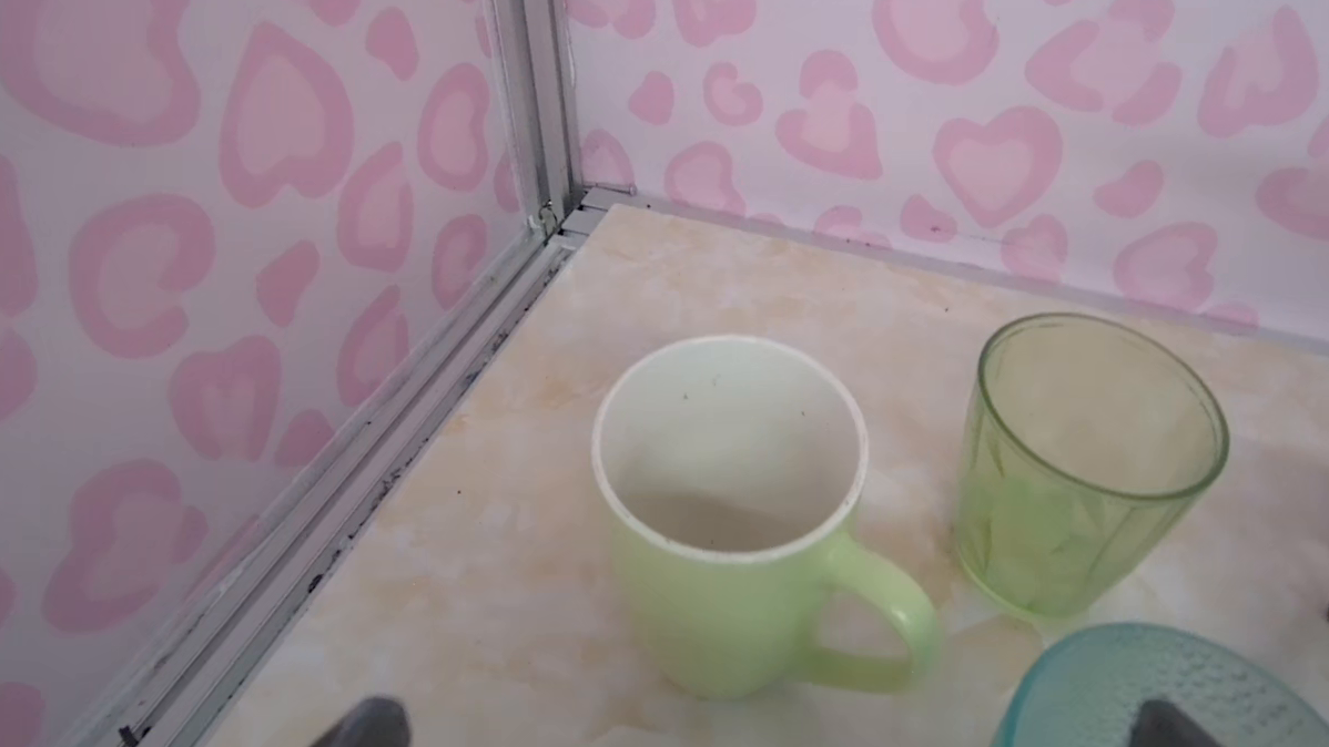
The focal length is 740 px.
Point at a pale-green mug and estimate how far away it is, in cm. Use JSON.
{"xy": [730, 431], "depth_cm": 27.3}
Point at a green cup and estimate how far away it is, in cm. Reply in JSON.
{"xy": [1092, 491], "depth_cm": 23.2}
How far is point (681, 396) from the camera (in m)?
0.259
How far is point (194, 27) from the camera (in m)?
0.283
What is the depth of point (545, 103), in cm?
48.7
